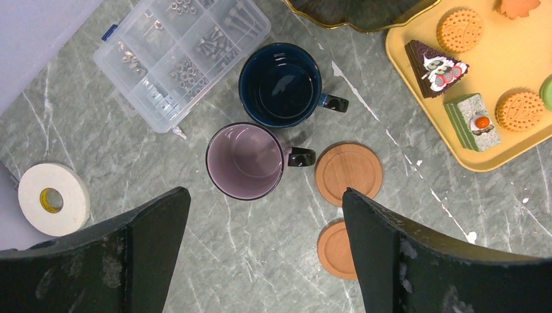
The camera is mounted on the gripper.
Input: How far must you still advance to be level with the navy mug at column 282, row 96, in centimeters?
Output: About 22.3cm
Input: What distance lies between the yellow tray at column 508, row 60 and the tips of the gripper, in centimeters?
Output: About 36.9cm
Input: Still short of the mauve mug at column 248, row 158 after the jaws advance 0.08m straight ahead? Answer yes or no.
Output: Yes
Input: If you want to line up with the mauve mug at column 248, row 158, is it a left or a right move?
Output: Left
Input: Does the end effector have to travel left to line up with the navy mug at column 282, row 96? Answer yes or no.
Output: No
